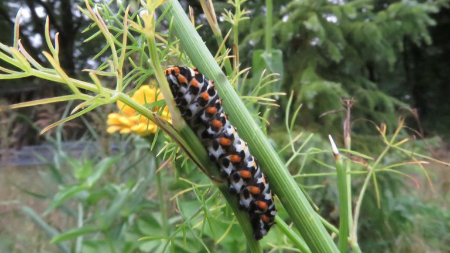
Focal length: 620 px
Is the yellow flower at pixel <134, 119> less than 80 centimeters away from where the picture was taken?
Yes.

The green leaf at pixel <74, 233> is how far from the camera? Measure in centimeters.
The camera is 51 centimeters from the green leaf at pixel <74, 233>.

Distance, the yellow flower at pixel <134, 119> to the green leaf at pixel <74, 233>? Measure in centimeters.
I'd say 13 centimeters.

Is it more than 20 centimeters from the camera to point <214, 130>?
Yes.

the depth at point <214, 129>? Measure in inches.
It's about 11 inches away.

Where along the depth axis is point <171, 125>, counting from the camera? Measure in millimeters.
Point <171, 125> sits about 266 millimeters away.

